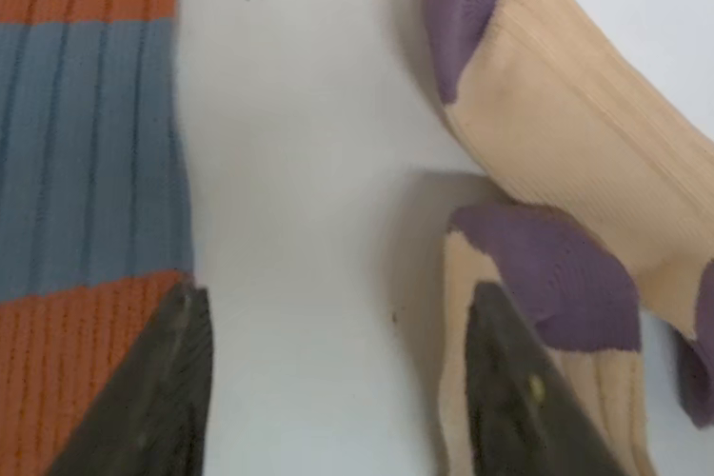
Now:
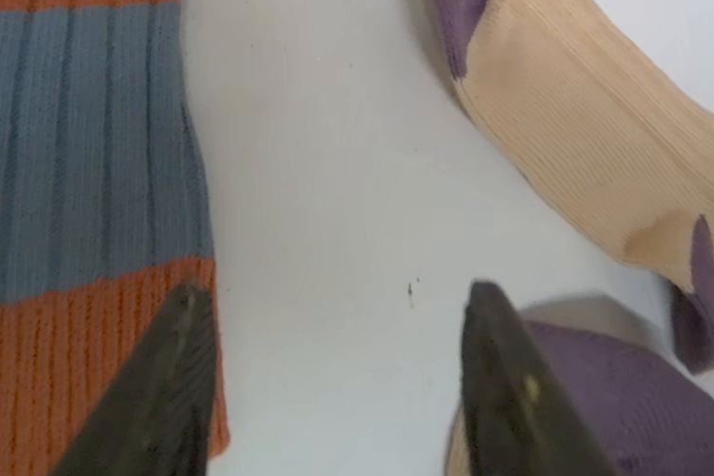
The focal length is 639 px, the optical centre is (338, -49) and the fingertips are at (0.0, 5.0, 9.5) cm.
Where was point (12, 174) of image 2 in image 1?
[1, 180]
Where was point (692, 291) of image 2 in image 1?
[695, 339]
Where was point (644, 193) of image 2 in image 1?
[649, 232]
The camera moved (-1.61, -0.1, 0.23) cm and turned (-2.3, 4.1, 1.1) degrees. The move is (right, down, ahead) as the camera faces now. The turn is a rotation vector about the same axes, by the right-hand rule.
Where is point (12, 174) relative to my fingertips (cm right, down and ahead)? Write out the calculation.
In image 1: (1, 180)
Lens distortion: small
With the camera's turn undone = (1, 180) rotated by (2.3, -4.1, -1.1) degrees = (-50, 167)
Disparity in x = -50 - 12 = -62 px
Pixels from centre = -50 - 338 = -388 px
Depth = (focal length · move right - pixels from centre · move ahead) / disparity = (639 · (-1.61) - (-388) · 0.23) / (-62) = (-1028.79 - (-89.24)) / (-62) = -939.55 / (-62) = 15.2 cm
Right of the camera ≈ -7.8 cm
Down from the camera ≈ 5.0 cm
Offset = (right, down, depth) - fingertips = (-7.8, 5.0, 15.2) - (0.0, 5.0, 9.5) = (-7.8, 0.0, 5.7) cm
If I closed now, would that point be between the fingertips? no
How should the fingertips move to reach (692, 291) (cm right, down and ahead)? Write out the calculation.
In image 1: (695, 339)
Lens distortion: small
With the camera's turn undone = (695, 339) rotated by (2.3, -4.1, -1.1) degrees = (637, 286)
Disparity in x = 637 - 692 = -55 px
Pixels from centre = 637 - 338 = 299 px
Depth = (focal length · move right - pixels from centre · move ahead) / disparity = (639 · (-1.61) - 299 · 0.23) / (-55) = (-1028.79 - 68.77) / (-55) = -1097.56 / (-55) = 20.0 cm
Right of the camera ≈ 11.1 cm
Down from the camera ≈ 10.0 cm
Offset = (right, down, depth) - fingertips = (11.1, 10.0, 20.0) - (0.0, 5.0, 9.5) = (11.1, 5.0, 10.5) cm
If I closed now, would that point be between the fingertips? no
